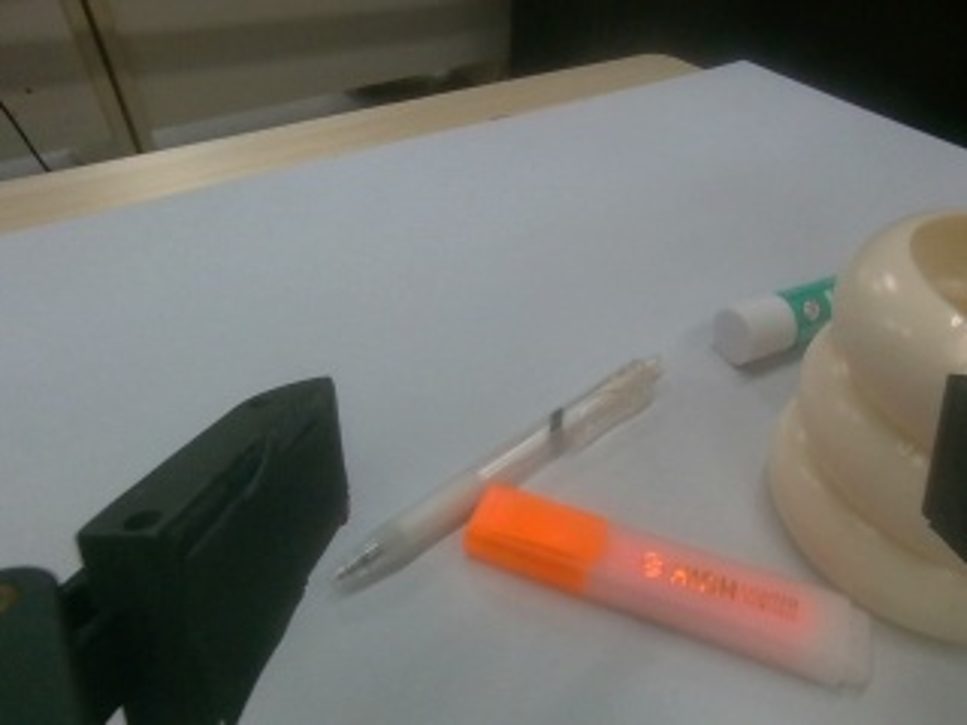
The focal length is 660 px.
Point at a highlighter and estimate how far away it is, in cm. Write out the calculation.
Pixel: (778, 620)
Opposite edges: (476, 512), (868, 653)
Size in the image = sqrt((868 - 476)^2 + (653 - 512)^2) = 417 px
Real size ≈ 12.0 cm
Distance = focal length * real size / size in the image = 660 * 12.0 / 417 = 19.0 cm
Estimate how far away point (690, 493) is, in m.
0.23
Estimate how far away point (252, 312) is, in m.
0.28
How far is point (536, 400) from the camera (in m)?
0.26
